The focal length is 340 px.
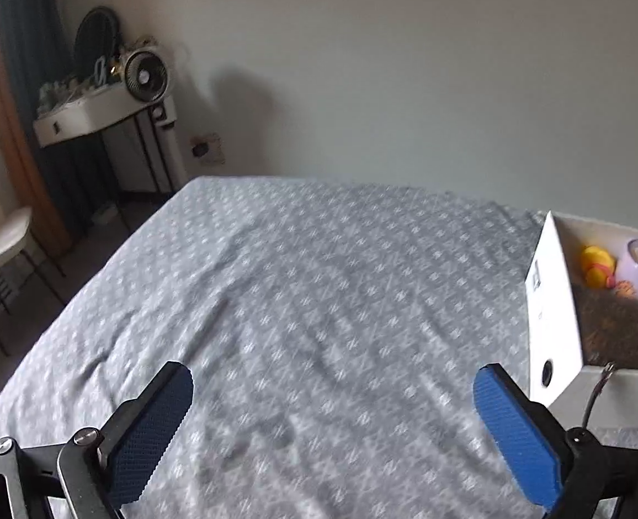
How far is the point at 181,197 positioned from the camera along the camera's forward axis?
674 mm

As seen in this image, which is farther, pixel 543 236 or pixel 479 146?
pixel 479 146

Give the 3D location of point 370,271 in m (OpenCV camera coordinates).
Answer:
(0.065, 0.015, 0.428)

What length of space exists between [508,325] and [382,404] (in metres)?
0.173

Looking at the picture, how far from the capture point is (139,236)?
57.7 cm

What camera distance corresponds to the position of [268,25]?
94.4cm

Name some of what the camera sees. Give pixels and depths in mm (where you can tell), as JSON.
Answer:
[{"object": "yellow duck", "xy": [595, 263], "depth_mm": 294}, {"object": "fan", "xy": [141, 70], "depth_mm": 993}, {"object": "brown wallet", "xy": [621, 331]}, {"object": "white box", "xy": [558, 335], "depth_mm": 240}]

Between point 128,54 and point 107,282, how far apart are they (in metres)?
1.078

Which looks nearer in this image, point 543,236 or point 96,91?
point 543,236

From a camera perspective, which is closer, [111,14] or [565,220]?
[565,220]

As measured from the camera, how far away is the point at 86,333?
1.328 ft

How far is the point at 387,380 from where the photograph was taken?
31.1 centimetres

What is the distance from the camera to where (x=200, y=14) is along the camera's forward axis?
983mm

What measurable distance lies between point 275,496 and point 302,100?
3.721 feet

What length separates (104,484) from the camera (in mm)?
54

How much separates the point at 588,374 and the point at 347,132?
1.058m

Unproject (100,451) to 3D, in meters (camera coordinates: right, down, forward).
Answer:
(-0.054, 0.046, 0.060)

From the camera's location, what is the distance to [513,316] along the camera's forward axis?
1.133 ft
